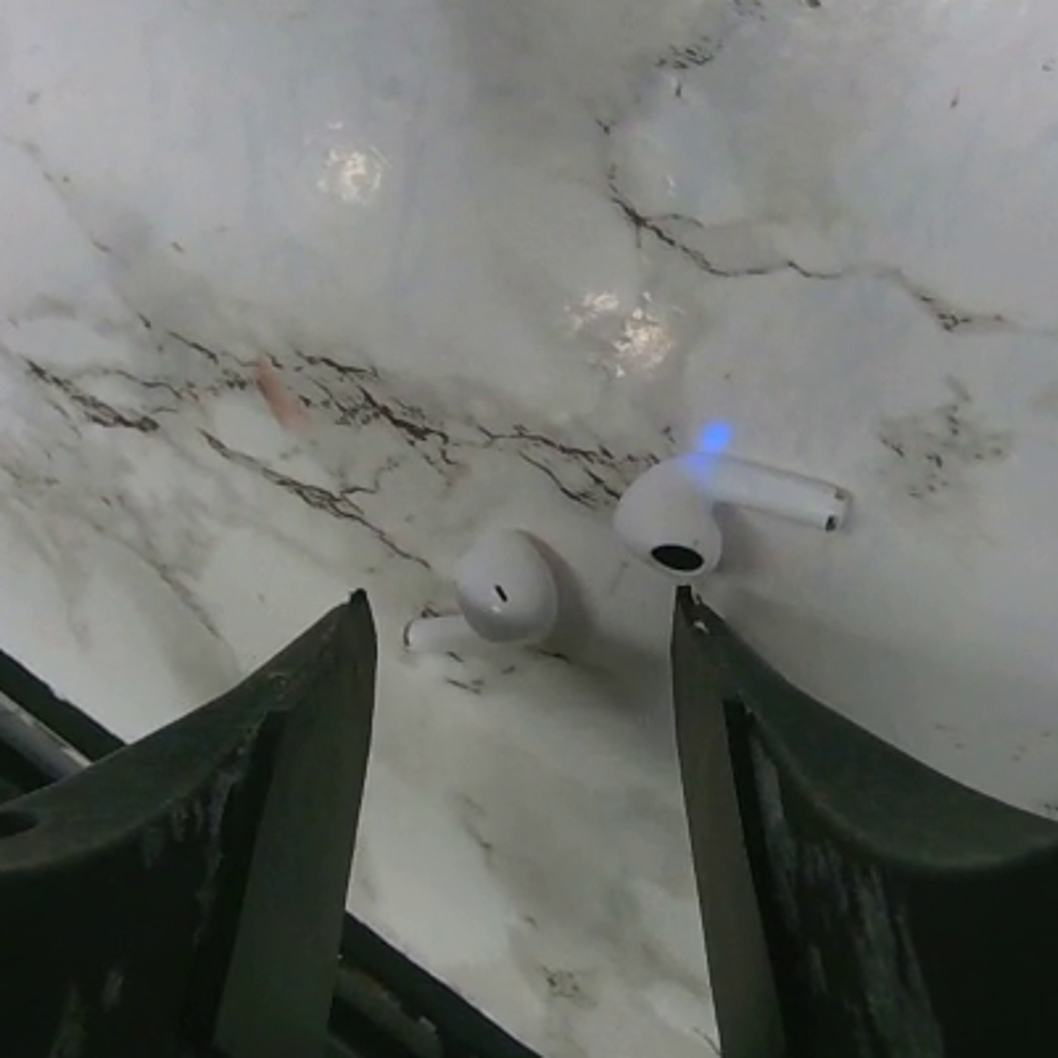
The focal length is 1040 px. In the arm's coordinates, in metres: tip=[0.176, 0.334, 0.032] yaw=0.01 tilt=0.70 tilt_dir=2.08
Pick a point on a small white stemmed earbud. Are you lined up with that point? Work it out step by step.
Small white stemmed earbud: pixel (507, 584)
Going straight down, the gripper lands at: (559, 598)
Gap right in the image: about -0.008 m
Gap up in the image: about 0.002 m
Image right, in the arm's axes = (cos(yaw), sin(yaw)) = (cos(0.01), sin(0.01)) = (1.000, 0.010)
Image up, in the arm's axes = (-sin(yaw), cos(yaw)) = (-0.010, 1.000)
Move = gap right * image right + gap up * image up = -0.008 * (1.000, 0.010) + 0.002 * (-0.010, 1.000) = (-0.008, 0.002) m
Target = tip + move = (0.176, 0.334) + (-0.008, 0.002) = (0.168, 0.336) m
Length of the move = sqrt((-0.008)^2 + 0.002^2) = 0.008 m
Lined up (within 0.02 m)? 0.008 < 0.02, so yes
